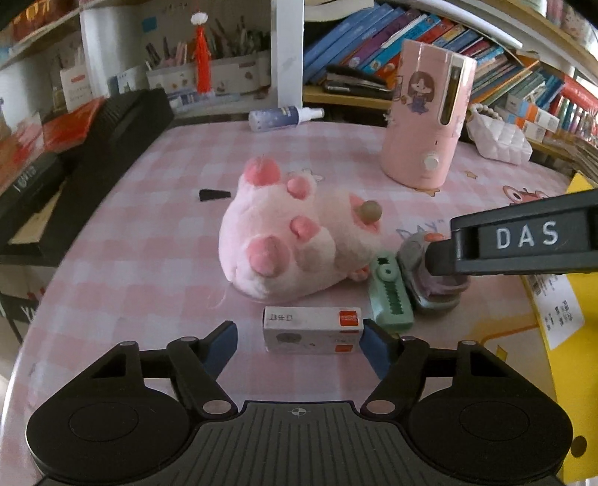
Who is nearer to the camera, the small white box or the pink humidifier? Reply in plain English. Answer: The small white box.
Please work out how wide the pink plush paw is. (Unit: centimetres) Reply in plain English. Answer: Something like 10.2 cm.
I want to know how far the grey-purple toy at (430,277) is from the black case at (108,150). (Unit: centimetres) Reply in plain English. Answer: Looks like 39.5 cm.
Need depth of the black case from the camera. (Unit: centimetres) Reply in plain English. Answer: I'd estimate 29.0 cm.
